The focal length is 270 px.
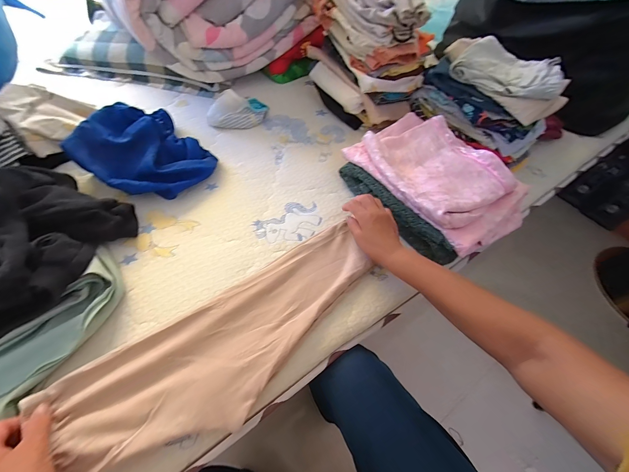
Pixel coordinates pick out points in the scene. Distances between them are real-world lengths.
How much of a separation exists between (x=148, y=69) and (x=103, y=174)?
1.568 ft

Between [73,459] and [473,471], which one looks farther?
[473,471]

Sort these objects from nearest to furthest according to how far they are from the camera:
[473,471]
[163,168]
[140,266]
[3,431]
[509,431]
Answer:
1. [3,431]
2. [473,471]
3. [140,266]
4. [163,168]
5. [509,431]

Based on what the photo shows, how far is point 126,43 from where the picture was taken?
2.543ft

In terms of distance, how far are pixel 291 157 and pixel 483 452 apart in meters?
1.006

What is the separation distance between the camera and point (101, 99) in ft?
2.413

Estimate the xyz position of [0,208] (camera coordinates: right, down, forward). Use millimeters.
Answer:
(-449, -39, 387)

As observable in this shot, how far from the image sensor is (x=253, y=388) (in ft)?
1.184

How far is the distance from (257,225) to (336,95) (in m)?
0.431

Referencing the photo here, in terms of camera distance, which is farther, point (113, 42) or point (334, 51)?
point (113, 42)

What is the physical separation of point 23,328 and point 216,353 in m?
0.272

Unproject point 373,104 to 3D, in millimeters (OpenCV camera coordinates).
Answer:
(146, -325, 665)

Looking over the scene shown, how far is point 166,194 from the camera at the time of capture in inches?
21.73

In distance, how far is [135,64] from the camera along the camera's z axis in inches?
31.29

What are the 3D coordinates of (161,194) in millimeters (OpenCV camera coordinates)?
(-315, -86, 558)

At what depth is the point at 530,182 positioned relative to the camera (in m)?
0.684

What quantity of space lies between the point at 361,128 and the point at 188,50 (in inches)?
19.27

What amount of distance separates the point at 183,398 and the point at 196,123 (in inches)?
25.47

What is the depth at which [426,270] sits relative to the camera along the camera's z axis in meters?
0.392

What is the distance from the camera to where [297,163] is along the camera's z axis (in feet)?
2.134

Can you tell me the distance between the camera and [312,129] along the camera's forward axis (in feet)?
2.414

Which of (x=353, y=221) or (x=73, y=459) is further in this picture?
(x=353, y=221)

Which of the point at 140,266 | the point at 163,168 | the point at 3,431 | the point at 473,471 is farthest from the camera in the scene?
the point at 163,168
